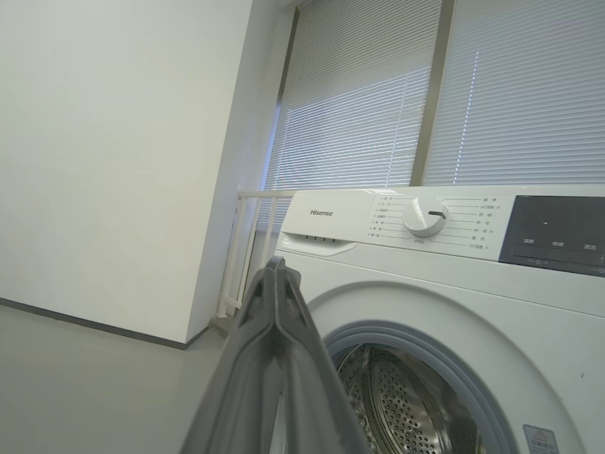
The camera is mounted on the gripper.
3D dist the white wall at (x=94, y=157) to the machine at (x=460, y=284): 169 cm.
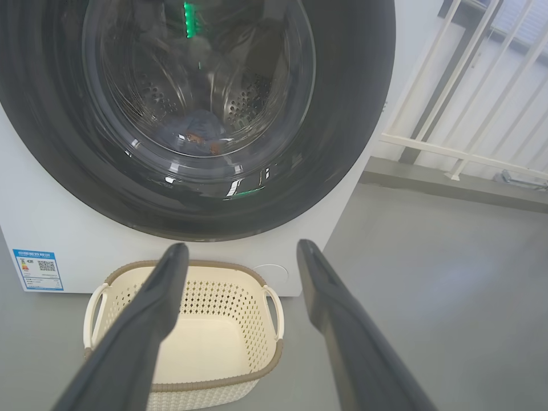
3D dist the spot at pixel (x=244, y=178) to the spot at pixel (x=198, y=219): 9 cm.
